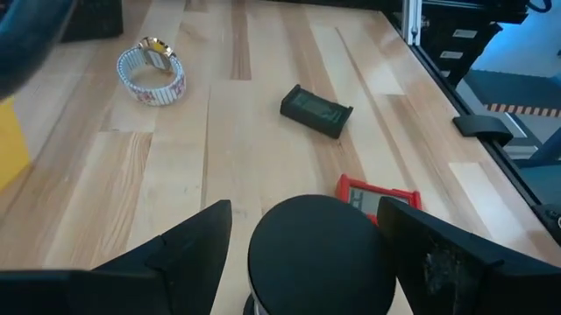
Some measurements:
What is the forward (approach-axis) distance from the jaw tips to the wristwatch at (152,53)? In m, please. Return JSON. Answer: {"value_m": 0.194}
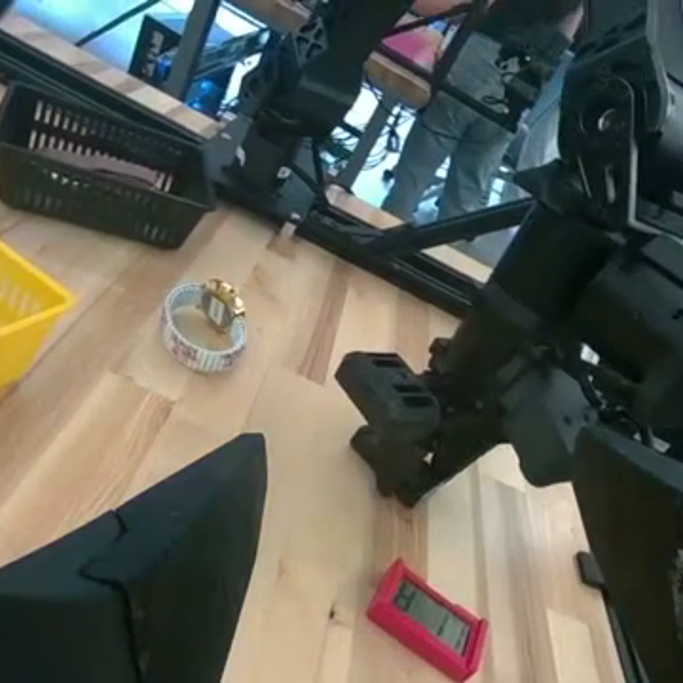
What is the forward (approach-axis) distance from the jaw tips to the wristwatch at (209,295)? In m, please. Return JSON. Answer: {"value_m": 0.322}
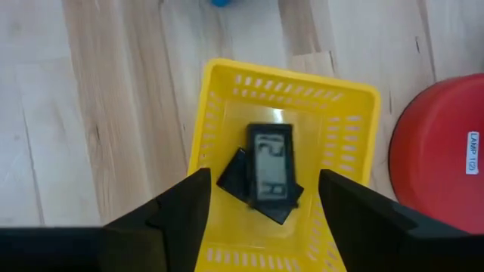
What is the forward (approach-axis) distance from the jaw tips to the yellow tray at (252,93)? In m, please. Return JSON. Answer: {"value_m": 0.090}
